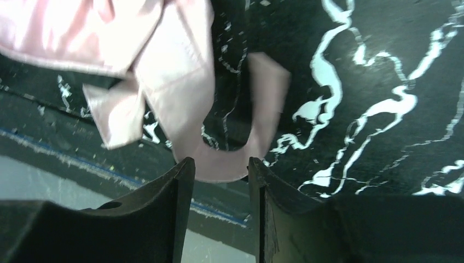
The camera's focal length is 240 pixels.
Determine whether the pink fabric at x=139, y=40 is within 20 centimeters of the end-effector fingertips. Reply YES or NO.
YES.
